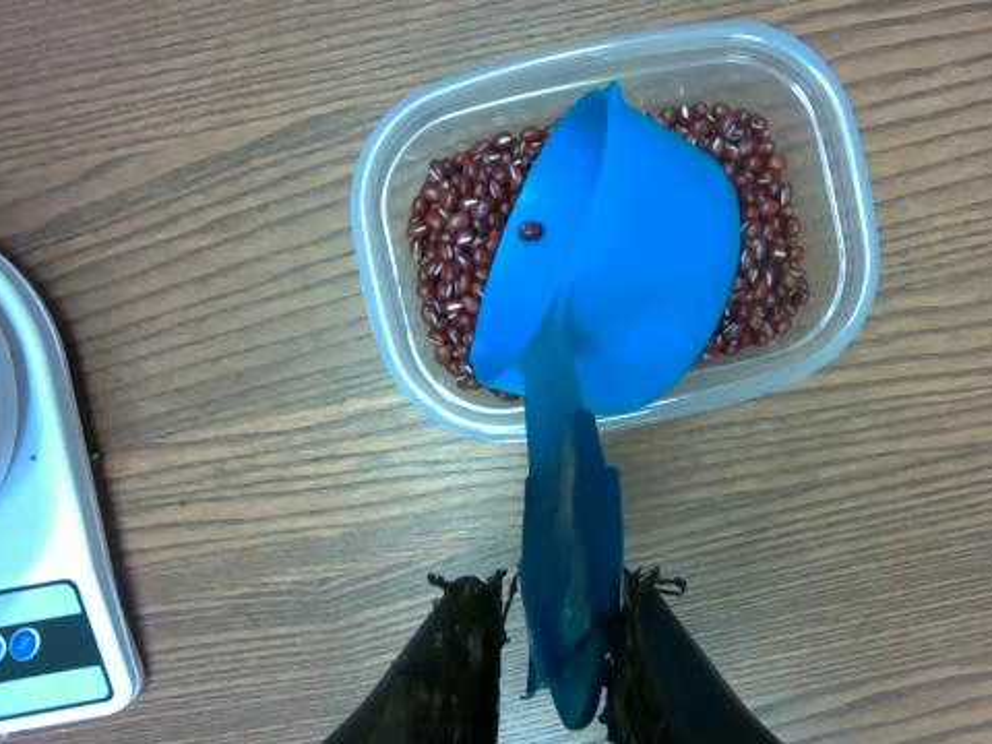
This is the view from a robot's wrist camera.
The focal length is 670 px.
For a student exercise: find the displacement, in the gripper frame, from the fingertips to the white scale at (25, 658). Left by 22.2 cm; down by 14.8 cm; forward by 12.4 cm
